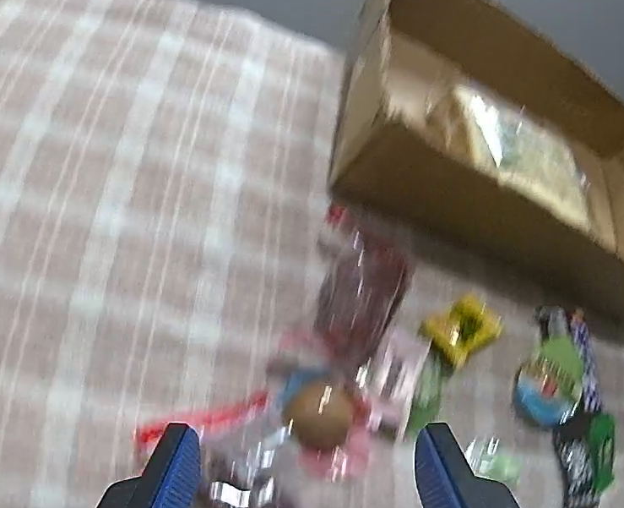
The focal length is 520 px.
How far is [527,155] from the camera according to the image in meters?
0.286

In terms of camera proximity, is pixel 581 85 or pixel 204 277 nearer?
pixel 204 277

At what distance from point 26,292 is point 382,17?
210 mm

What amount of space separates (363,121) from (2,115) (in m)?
0.169

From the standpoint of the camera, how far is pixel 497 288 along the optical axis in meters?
0.287

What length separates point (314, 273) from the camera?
24.0 cm

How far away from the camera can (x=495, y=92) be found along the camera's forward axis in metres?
0.371

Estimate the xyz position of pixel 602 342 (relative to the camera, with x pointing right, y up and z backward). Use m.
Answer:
(0.199, -0.057, -0.313)

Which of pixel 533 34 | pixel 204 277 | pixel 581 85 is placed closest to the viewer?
pixel 204 277

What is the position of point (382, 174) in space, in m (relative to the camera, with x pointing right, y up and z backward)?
(0.033, 0.038, -0.242)

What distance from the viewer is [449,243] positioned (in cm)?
28.5

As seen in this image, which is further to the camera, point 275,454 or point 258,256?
point 258,256

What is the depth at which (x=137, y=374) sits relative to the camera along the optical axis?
0.186 meters

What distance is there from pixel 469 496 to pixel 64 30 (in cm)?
27.9

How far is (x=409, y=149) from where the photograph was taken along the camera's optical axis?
222 millimetres

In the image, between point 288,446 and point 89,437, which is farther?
point 288,446

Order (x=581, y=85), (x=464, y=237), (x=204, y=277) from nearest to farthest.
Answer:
1. (x=204, y=277)
2. (x=464, y=237)
3. (x=581, y=85)

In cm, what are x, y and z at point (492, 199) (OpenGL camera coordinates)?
(8.6, 2.7, -23.7)

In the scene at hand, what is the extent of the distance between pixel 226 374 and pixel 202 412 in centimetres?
1.9

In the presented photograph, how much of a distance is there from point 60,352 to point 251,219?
104mm

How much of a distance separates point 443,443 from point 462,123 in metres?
0.214

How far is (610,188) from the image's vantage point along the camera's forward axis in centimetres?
38.6

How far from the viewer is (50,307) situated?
0.600 ft
